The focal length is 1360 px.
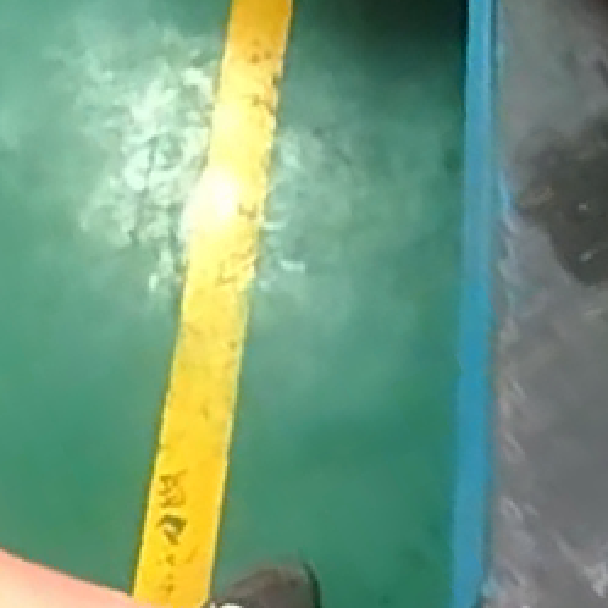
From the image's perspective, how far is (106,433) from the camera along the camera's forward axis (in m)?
1.679

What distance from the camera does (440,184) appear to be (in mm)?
1706

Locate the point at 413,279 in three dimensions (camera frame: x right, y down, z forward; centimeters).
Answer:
(13.5, -3.0, 167.2)

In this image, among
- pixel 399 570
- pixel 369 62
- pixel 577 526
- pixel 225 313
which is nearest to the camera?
pixel 577 526

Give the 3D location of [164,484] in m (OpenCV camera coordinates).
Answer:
(-0.168, 0.218, 1.638)

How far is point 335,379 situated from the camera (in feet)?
5.422

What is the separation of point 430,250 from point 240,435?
0.327 meters

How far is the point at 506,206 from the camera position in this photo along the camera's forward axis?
940 mm

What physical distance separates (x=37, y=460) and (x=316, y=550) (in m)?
0.374

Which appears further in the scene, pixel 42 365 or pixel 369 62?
pixel 369 62

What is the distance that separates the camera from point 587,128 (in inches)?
38.43

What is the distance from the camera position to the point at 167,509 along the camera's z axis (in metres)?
1.621

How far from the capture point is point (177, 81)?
186.7 cm

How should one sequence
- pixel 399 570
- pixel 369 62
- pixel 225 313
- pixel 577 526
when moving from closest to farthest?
pixel 577 526 < pixel 399 570 < pixel 225 313 < pixel 369 62

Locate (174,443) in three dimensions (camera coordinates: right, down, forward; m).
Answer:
(-0.159, 0.171, 1.664)

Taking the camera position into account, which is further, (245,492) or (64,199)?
(64,199)

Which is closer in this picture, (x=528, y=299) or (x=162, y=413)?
(x=528, y=299)

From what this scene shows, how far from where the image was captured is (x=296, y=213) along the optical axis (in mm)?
1765

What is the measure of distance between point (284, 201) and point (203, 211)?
0.107m

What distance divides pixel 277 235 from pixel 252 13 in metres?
0.356

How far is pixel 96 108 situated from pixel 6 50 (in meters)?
0.175

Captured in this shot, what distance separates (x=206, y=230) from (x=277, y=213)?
95 millimetres

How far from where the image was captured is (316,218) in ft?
5.754
